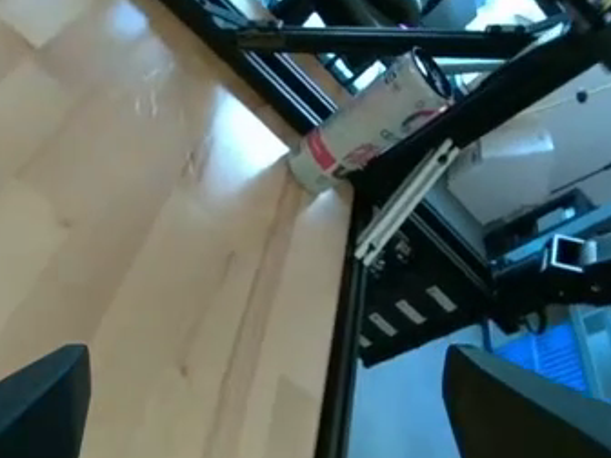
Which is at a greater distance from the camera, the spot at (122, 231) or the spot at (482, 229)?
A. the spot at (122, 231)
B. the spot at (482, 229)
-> B
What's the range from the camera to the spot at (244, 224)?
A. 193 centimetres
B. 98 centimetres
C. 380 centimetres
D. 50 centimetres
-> D
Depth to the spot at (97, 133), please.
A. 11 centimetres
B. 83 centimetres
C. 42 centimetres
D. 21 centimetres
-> C
